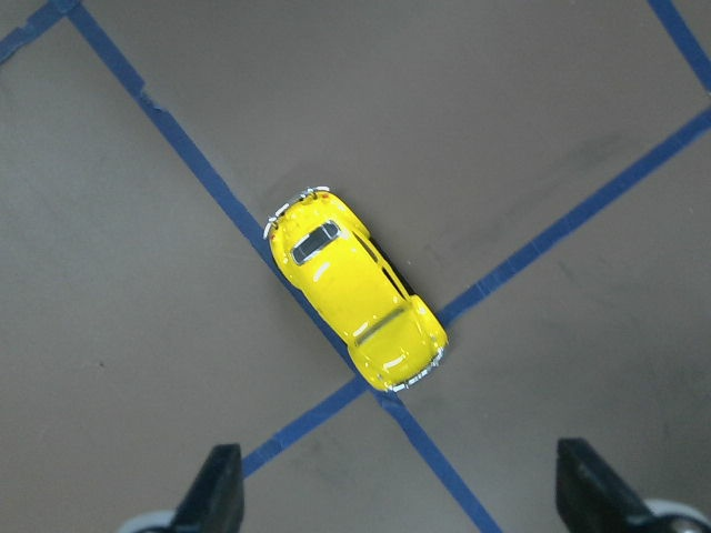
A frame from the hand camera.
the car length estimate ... 11.2 cm
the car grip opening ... 4.2 cm
